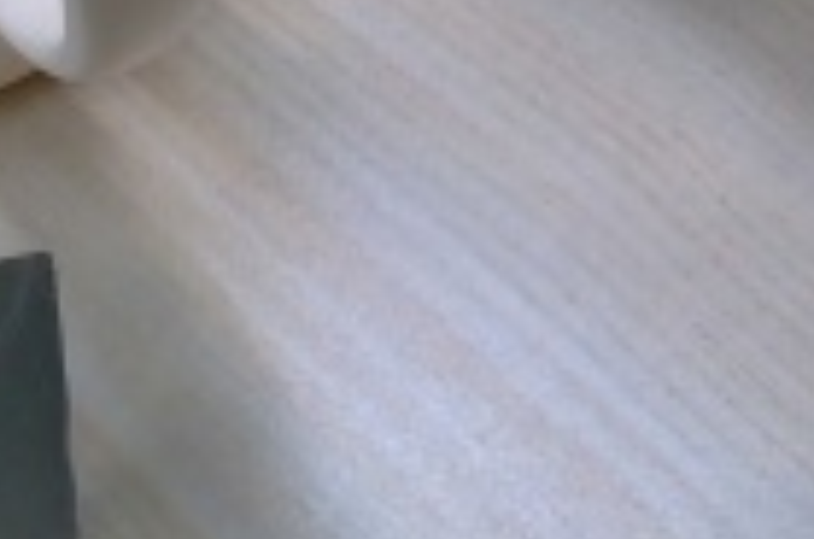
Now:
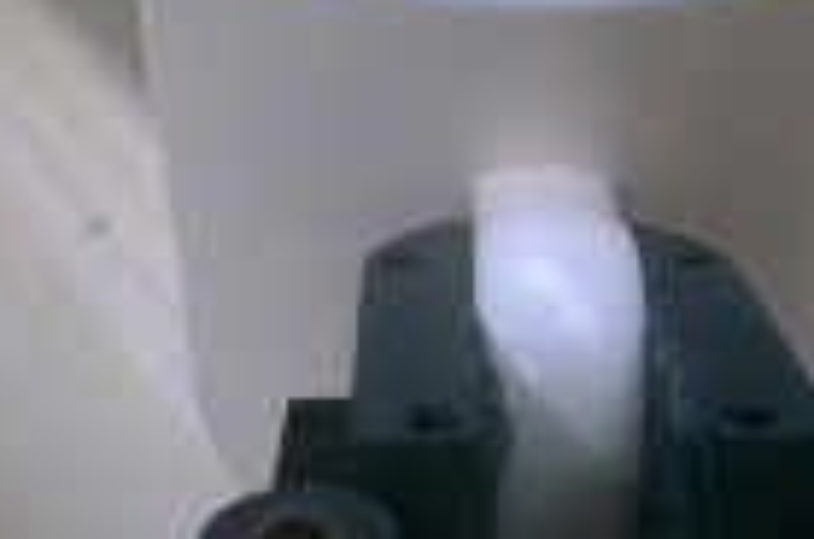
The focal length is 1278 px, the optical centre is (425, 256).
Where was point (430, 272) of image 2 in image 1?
moved
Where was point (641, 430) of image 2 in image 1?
moved
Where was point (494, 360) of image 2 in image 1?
moved
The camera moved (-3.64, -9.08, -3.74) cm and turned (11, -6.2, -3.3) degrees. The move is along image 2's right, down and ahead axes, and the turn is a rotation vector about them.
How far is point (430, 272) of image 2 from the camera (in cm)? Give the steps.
Match in image 1: it moved, so can't triangulate
Depth by eye ~ 9.6 cm
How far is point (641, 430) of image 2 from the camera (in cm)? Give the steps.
Match in image 1: it moved, so can't triangulate
Depth by eye ~ 8.7 cm
